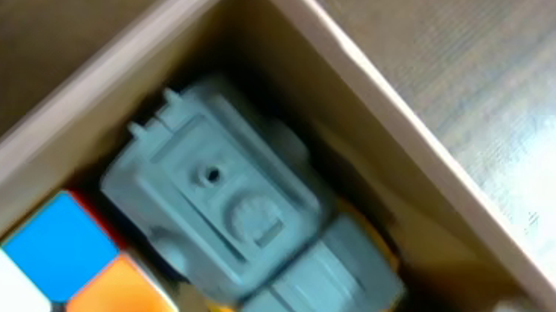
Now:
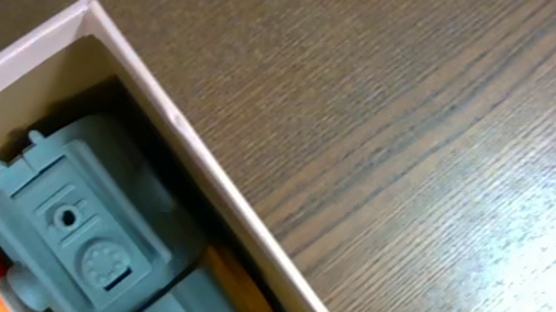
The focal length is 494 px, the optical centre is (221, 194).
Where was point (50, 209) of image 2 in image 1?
[193, 169]
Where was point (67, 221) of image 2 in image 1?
[212, 179]
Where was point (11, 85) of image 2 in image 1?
[169, 37]
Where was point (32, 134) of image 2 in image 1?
[167, 93]
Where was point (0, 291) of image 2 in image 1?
[135, 260]
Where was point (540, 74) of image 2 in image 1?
out of view
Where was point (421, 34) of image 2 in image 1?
out of view
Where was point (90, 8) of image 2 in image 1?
out of view
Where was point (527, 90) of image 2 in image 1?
out of view
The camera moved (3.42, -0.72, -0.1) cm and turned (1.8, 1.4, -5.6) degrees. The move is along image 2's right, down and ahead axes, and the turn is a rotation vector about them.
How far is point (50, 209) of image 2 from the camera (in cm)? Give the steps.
In image 1: (193, 169)
Lens distortion: small
Without the rotation = (193, 169) rotated by (-1.8, -1.4, 5.6) degrees = (183, 181)
Shift in x = 183 - 50 = 133 px
Pixels from centre = 183 - 221 = -38 px
Depth = (focal length * move right - pixels from centre * move ahead) / shift = (494 * 3.42 - (-38) * (-0.1)) / 133 = (1689.48 - 3.8) / 133 = 1685.68 / 133 = 12.7 cm
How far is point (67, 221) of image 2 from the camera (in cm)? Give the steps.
In image 1: (212, 179)
Lens distortion: small
Without the rotation = (212, 179) rotated by (-1.8, -1.4, 5.6) degrees = (201, 193)
Shift in x = 201 - 67 = 134 px
Pixels from centre = 201 - 221 = -20 px
Depth = (focal length * move right - pixels from centre * move ahead) / shift = (494 * 3.42 - (-20) * (-0.1)) / 134 = (1689.48 - 2) / 134 = 1687.48 / 134 = 12.6 cm
